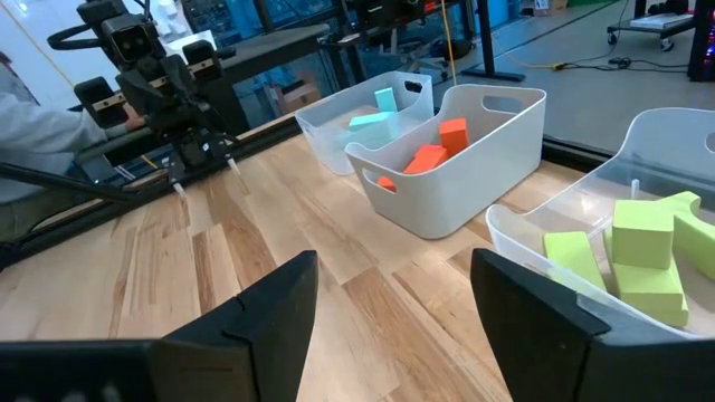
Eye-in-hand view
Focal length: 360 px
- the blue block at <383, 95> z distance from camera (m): 0.615
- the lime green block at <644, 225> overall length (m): 0.042
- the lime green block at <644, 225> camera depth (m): 0.217
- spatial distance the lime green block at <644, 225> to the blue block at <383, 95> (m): 0.463
